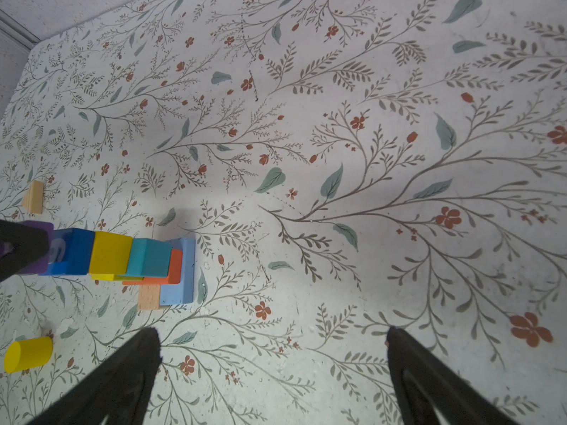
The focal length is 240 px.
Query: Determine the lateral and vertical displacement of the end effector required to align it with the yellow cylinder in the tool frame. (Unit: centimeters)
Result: left 27.4; down 17.2
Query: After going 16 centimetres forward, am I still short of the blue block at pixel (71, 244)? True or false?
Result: false
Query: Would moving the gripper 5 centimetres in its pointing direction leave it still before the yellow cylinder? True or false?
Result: true
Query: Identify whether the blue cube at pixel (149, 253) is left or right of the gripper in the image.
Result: left
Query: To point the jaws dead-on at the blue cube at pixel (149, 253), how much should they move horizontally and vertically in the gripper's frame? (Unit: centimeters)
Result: left 10.2; down 3.5
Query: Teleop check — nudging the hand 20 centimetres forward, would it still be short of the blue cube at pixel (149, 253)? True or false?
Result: false
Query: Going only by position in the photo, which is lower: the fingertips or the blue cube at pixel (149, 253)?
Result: the fingertips
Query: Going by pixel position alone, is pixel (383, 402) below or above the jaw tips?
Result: below
